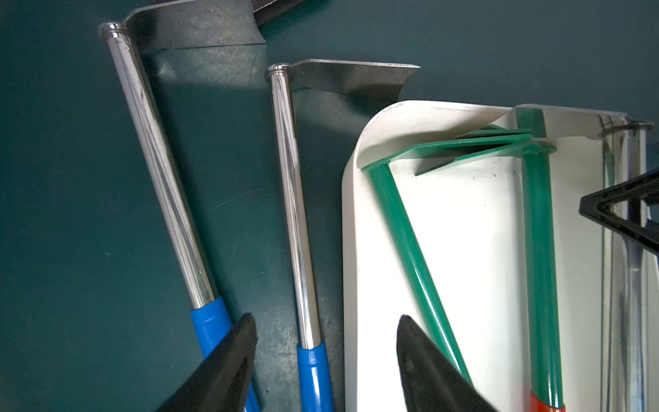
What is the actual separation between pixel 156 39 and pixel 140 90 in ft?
0.191

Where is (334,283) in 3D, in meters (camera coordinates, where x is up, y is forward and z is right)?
(-0.075, 0.225, 0.007)

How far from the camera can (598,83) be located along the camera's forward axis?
0.947ft

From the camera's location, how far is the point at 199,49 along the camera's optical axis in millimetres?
234

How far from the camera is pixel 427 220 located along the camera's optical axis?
0.239 m

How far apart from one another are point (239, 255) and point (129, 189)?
0.115 meters

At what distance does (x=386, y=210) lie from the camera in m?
0.217

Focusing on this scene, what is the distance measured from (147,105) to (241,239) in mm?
135

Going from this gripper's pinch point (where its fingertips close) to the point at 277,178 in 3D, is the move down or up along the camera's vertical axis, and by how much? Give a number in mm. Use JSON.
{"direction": "up", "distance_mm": 71}

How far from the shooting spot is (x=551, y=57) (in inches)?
11.21

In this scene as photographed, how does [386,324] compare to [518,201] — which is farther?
[518,201]

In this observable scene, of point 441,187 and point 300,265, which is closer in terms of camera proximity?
point 300,265

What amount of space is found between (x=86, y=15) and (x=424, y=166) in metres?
0.364

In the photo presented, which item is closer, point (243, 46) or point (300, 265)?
point (300, 265)

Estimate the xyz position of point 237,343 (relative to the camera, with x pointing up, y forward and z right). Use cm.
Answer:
(-4.7, 8.2, -3.2)

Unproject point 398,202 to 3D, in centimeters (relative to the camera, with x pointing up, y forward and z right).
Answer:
(-0.1, 21.5, 6.7)

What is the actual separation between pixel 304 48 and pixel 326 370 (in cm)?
29.5

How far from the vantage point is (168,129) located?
221 mm

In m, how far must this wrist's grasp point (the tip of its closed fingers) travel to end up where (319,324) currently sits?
0.119

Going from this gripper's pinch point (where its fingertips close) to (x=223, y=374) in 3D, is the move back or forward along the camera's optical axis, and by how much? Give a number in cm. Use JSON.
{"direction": "back", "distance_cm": 2.2}

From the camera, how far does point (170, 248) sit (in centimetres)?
21.0

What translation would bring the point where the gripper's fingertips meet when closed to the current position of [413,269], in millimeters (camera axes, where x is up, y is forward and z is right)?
(-8, 116, 79)

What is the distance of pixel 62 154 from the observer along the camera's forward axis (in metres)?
0.208

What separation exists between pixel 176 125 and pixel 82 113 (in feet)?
0.271

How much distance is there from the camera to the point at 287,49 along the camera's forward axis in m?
0.245
